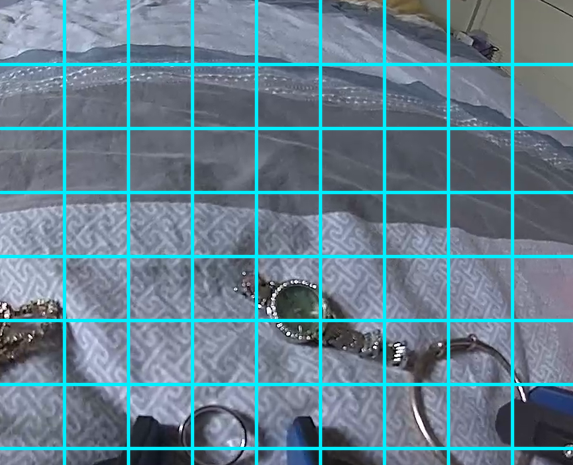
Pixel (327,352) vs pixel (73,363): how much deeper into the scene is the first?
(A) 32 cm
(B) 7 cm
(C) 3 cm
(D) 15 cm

C

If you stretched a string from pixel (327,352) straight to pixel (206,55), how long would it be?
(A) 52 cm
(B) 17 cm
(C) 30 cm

C

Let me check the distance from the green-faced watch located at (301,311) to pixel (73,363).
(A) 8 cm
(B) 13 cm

A

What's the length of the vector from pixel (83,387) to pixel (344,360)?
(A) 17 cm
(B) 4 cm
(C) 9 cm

C

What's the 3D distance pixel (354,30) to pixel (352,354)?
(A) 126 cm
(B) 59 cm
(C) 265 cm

B

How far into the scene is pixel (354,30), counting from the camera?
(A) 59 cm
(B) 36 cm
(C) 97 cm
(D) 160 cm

A

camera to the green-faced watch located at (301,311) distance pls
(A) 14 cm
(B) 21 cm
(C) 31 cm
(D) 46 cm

A

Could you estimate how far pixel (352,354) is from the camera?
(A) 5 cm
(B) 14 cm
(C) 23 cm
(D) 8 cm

B

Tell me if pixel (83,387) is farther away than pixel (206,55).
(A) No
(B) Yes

A

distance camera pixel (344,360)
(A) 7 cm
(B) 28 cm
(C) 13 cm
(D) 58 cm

C

